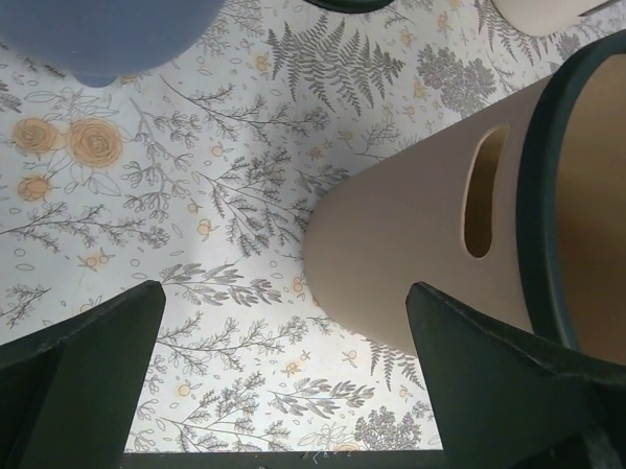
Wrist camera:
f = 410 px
From the jaws, how far left or right is the navy container near (97, 30)? In m, please. No need to be exact.
Answer:
Probably 0.11m left.
What distance along the pointing axis separates the jaws from the navy container near (97, 30)? In m, please. No need to be exact.
Answer:
About 0.15m along the axis.
